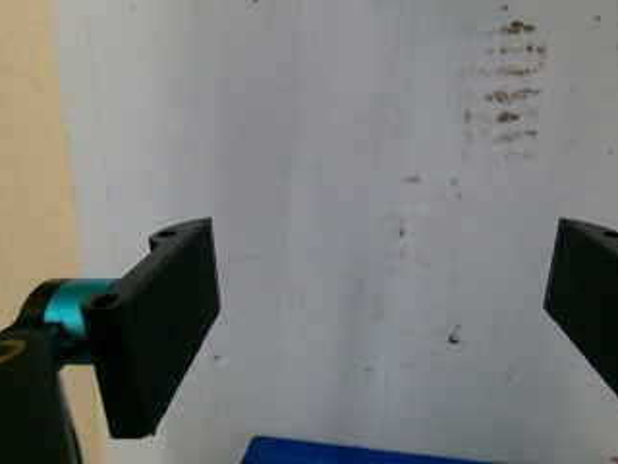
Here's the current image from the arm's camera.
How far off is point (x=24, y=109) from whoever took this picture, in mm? 292 mm
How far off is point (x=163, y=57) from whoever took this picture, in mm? 248 mm
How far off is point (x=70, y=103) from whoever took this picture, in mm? 265 mm
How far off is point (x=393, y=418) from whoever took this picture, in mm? 272 mm
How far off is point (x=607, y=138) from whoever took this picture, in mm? 212 mm
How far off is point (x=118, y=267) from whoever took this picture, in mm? 285 mm
